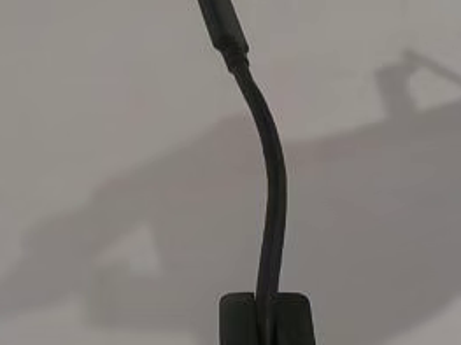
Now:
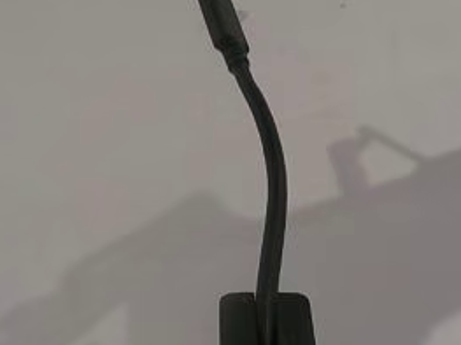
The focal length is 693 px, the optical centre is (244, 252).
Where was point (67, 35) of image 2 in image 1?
out of view
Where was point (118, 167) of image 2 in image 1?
[117, 124]
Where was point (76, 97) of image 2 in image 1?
[74, 52]
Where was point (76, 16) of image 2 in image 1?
out of view
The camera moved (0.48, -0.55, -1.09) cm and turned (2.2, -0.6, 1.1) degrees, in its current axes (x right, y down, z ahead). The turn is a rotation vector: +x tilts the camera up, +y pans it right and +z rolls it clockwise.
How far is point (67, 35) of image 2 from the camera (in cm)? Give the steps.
Same point in image 1: out of view, so can't triangulate
Estimated depth: about 45.8 cm
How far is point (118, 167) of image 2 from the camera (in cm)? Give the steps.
Same point in image 1: (117, 124)
Lens distortion: small
With the camera's turn undone = (117, 124) rotated by (-2.2, 0.6, -1.1) degrees = (123, 154)
Disparity in y = 154 - 167 = -13 px
Pixels from centre = 154 - 252 = -98 px
Depth = (focal length * move down - pixels from centre * move ahead) / disparity = (693 * (-0.55) - (-98) * (-1.09)) / (-13) = (-381.15 - 106.82) / (-13) = -487.97 / (-13) = 37.5 cm
